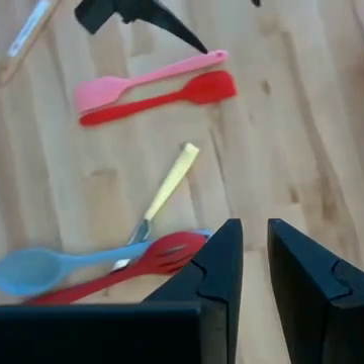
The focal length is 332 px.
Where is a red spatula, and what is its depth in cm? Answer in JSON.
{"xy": [161, 99], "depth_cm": 43.3}
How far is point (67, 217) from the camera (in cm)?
42.9
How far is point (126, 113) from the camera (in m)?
0.433
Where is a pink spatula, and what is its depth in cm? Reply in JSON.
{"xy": [151, 78], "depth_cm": 43.6}
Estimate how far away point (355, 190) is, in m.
0.416
